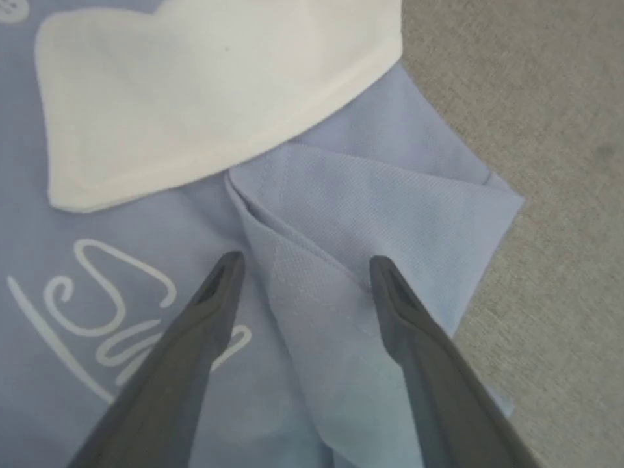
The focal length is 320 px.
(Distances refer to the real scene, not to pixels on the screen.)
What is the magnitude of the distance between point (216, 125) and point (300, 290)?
59mm

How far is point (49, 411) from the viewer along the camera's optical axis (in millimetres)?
90

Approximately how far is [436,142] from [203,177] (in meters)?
0.087

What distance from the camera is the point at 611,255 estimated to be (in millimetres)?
149

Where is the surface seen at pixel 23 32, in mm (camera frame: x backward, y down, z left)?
(-89, -62, 88)

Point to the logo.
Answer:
(98, 306)

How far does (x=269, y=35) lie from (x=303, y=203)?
5.6 cm

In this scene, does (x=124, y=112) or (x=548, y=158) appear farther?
(x=548, y=158)

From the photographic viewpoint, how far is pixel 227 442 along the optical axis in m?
0.102

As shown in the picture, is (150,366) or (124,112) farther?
(124,112)

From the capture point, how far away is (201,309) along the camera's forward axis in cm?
7.7

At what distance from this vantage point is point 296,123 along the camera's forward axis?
0.108 meters

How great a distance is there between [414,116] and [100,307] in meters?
0.125

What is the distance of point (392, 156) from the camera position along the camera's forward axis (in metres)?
0.119

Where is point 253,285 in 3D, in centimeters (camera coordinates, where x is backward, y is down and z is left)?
(-10.6, 1.7, 1.9)

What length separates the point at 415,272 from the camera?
0.119 m

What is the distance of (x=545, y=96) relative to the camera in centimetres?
14.4
